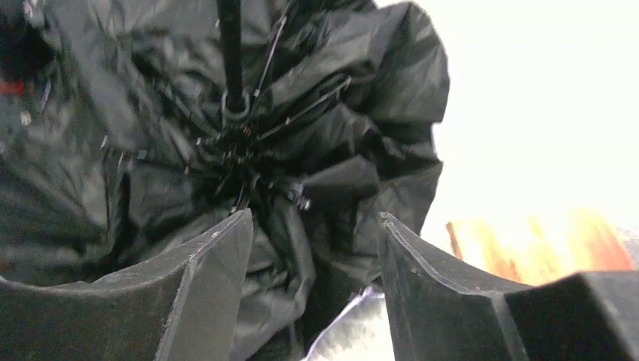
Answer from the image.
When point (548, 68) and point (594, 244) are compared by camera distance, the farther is point (548, 68).
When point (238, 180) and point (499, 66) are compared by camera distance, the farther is point (499, 66).
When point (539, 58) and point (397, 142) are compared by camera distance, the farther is point (539, 58).
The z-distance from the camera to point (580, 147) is 475 millimeters.
